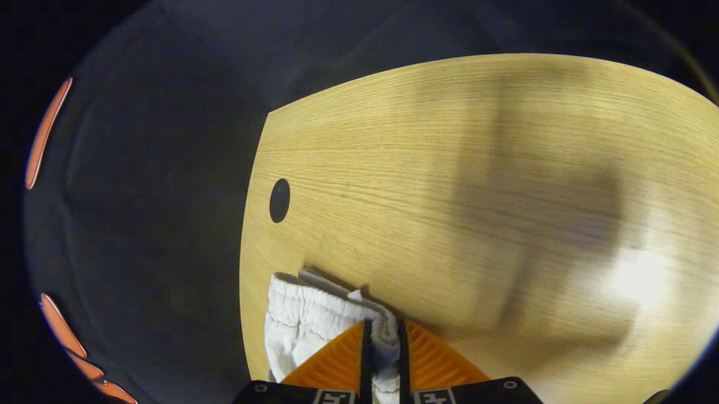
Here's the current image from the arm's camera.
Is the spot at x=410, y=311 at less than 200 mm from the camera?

Yep

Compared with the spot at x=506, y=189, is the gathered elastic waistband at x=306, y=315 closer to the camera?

Nope

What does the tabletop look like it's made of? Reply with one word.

Wood

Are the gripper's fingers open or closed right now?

They are nearly closed, with the fingers close together.

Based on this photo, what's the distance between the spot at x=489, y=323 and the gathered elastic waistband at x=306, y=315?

Just about 130 mm.

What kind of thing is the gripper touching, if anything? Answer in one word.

Fabric

